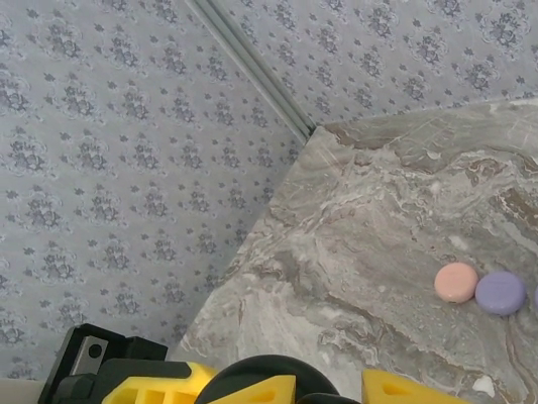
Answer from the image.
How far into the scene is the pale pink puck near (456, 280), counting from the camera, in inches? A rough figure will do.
Around 18 in.
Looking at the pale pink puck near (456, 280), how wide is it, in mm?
Around 47 mm.
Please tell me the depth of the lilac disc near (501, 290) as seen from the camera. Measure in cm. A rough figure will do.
Around 41 cm.
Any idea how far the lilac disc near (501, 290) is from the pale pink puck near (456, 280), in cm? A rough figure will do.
Around 5 cm.
